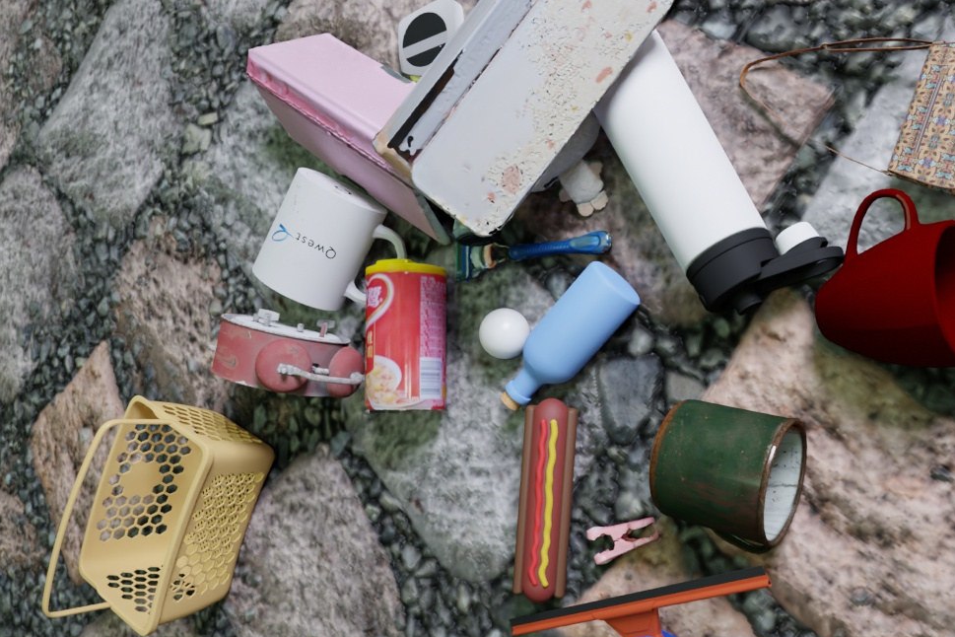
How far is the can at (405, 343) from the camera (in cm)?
74.9
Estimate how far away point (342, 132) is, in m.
0.745
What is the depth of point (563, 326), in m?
0.664
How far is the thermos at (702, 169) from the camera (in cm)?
63.9
